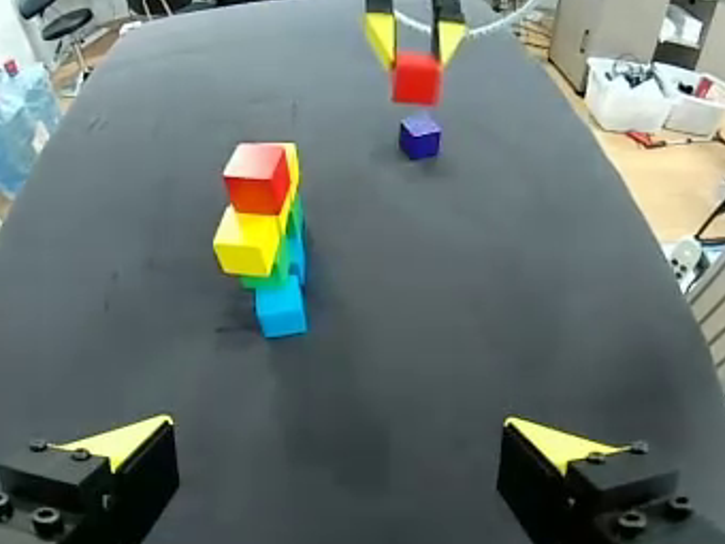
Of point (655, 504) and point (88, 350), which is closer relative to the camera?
point (655, 504)

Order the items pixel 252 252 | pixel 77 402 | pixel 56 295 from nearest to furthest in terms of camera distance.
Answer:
pixel 252 252 → pixel 77 402 → pixel 56 295

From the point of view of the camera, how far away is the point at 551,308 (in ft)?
1.066

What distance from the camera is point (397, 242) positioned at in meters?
0.365

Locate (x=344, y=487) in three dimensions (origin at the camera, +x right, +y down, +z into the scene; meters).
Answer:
(-0.010, 0.131, 0.251)

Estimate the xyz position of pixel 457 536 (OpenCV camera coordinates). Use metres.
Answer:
(0.058, 0.157, 0.230)

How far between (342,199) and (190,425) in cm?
22.8

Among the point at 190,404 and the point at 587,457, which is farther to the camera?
the point at 190,404

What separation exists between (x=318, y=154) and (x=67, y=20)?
95.89 inches

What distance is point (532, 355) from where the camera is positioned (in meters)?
0.302

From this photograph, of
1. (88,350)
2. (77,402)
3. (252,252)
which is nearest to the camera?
(252,252)

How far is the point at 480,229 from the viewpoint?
14.66 inches

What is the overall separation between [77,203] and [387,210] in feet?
1.055

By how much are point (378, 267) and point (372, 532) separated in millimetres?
195

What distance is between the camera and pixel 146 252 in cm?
36.0

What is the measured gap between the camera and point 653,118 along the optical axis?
1.665 metres

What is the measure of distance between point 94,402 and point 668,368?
43.7cm

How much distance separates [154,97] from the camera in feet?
1.708

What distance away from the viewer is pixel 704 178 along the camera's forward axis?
1.570 meters

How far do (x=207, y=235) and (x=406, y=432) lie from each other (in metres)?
0.231

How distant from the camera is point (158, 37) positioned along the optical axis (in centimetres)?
65.2

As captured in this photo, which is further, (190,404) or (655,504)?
(190,404)

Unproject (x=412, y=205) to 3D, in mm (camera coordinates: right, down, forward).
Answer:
(44, -58, 389)
